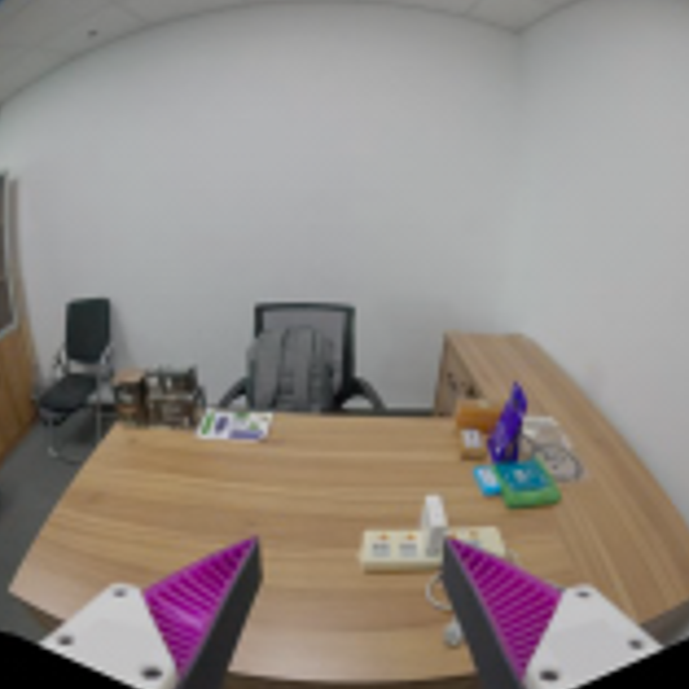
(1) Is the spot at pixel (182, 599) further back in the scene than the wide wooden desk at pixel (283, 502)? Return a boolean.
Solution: False
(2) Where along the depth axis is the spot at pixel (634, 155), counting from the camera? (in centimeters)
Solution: About 91.4 cm from the camera.
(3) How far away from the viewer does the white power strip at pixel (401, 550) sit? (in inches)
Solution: The white power strip at pixel (401, 550) sits about 23.5 in away.
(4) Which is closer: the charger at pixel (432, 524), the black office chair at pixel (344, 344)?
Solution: the charger
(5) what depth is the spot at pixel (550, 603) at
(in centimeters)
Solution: I'd say 7.9 cm.
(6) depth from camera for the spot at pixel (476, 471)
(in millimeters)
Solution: Close to 825 mm.
